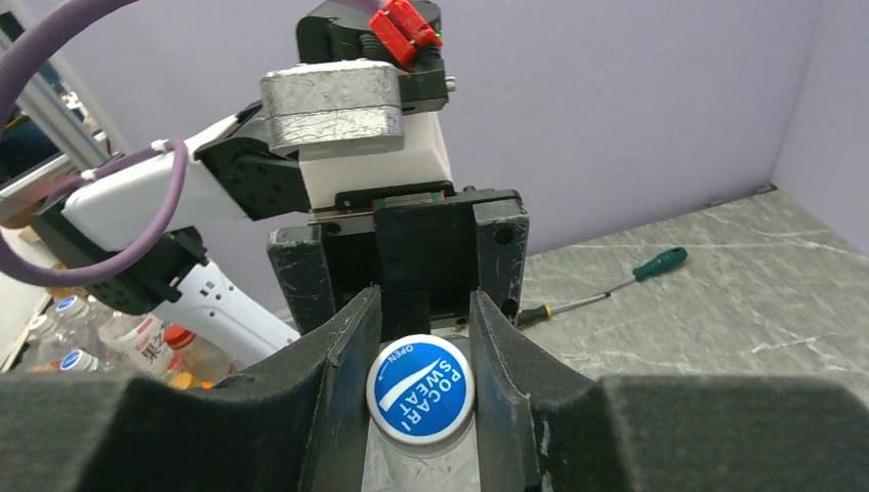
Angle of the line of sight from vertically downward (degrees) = 51
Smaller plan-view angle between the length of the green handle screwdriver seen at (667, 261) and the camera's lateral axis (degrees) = 12
